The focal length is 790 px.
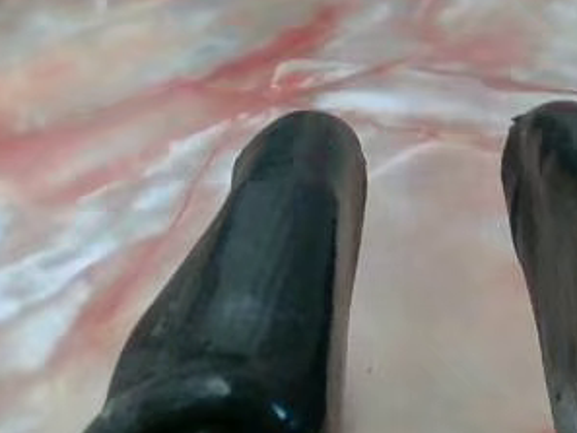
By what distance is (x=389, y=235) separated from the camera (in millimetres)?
264

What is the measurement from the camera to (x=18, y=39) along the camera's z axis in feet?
1.457

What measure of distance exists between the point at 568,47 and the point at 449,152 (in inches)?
4.49

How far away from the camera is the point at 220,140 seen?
329mm

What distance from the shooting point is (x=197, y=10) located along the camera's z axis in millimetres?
451

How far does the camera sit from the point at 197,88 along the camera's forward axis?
37.1cm

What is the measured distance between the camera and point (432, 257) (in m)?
0.252

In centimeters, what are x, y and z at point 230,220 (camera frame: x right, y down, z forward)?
(-0.6, 0.0, 7.9)

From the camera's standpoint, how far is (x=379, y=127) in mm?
323

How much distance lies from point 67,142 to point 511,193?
10.43 inches

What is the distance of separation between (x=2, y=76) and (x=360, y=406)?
279 millimetres

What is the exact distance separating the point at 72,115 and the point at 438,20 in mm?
188

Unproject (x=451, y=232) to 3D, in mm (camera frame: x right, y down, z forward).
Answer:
(55, 5, 262)

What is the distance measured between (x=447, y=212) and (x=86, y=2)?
0.298 meters

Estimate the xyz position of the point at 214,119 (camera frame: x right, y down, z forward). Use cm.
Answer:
(-3.1, -4.1, 34.5)

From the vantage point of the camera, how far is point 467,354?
0.215 m

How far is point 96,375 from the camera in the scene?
230 millimetres
